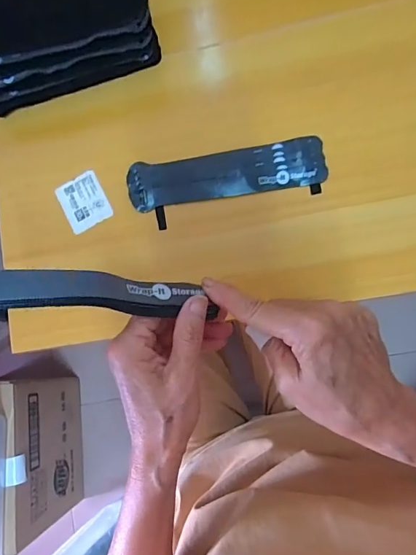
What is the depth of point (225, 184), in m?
0.418
